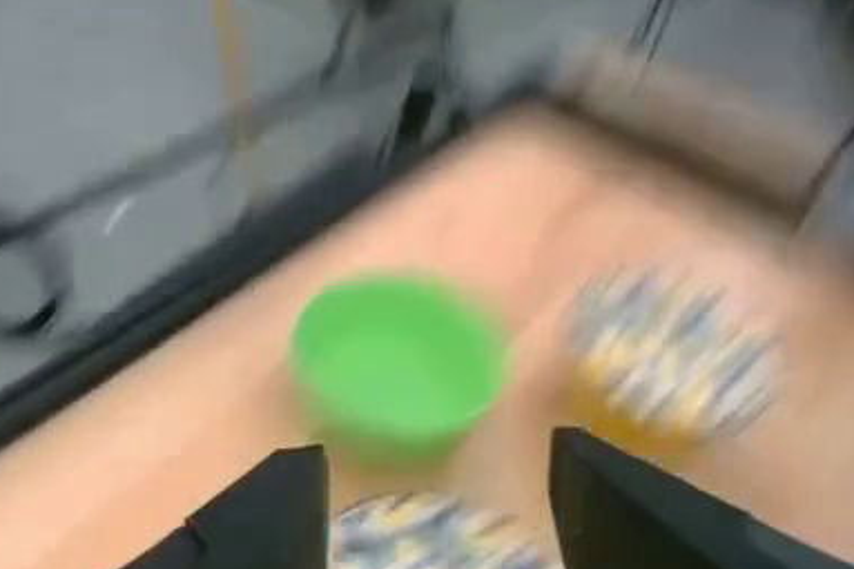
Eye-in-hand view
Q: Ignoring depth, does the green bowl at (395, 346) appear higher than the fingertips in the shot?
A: Yes
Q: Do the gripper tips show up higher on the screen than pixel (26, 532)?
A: Yes
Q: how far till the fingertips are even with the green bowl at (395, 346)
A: About 33.3 centimeters
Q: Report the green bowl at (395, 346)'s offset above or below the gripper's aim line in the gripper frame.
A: Down: 11.2 centimeters
